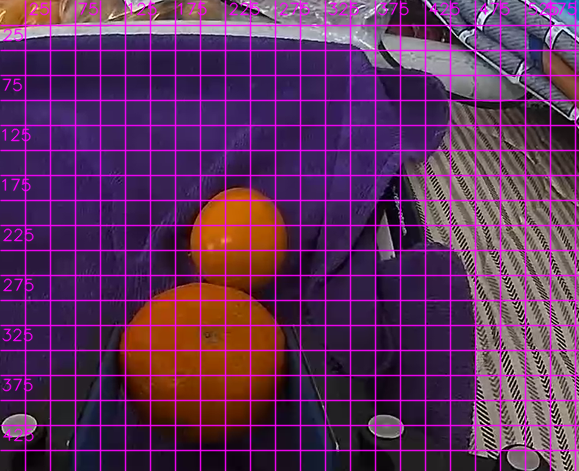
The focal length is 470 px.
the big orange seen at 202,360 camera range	98 mm.
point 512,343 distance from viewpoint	166 mm.
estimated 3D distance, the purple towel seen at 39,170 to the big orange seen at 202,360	140 mm.
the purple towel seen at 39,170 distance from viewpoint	188 mm.
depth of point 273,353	107 mm.
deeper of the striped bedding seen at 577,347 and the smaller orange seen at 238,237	The striped bedding.
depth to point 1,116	210 mm.
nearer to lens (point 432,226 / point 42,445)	Point 42,445.
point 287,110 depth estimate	223 mm.
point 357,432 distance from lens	82 mm.
